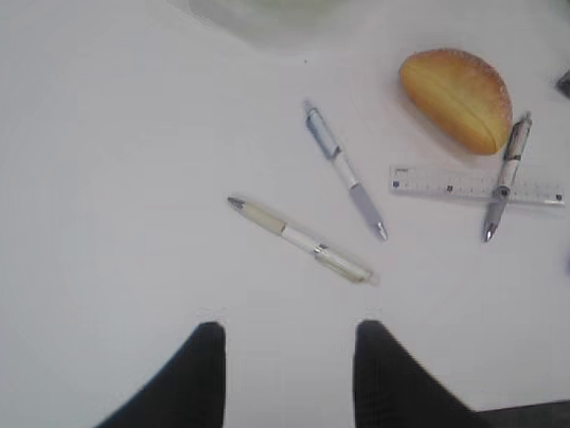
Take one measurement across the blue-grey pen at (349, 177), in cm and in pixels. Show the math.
Physical size: about 14.6 cm
Opposite edges: (304, 105), (387, 237)
Apparent size = sqrt((387 - 304)^2 + (237 - 105)^2) = 156 px
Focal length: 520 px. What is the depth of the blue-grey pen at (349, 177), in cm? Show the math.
Depth = focal length * physical size / apparent size = 520 * 14.6 / 156 = 48.7 cm
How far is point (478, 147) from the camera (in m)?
0.47
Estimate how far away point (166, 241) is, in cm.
43.5
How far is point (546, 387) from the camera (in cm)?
44.4
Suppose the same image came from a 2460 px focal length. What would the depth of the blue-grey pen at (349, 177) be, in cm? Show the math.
Depth = focal length * physical size / apparent size = 2460 * 14.6 / 156 = 230.2 cm
